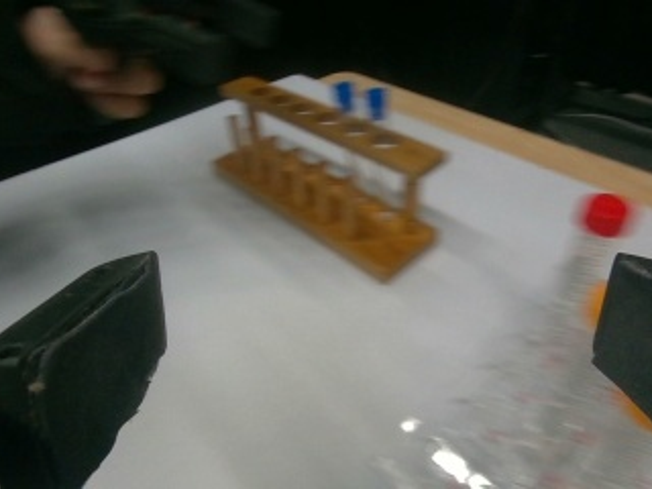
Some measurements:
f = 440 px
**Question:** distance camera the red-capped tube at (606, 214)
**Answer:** The red-capped tube at (606, 214) is at a depth of 185 mm.

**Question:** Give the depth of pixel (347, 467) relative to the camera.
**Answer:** Pixel (347, 467) sits 235 mm from the camera.

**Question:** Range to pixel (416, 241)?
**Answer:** Seen from the camera, pixel (416, 241) lies at a depth of 347 mm.

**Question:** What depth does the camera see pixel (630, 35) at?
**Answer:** The camera depth at pixel (630, 35) is 1751 mm.

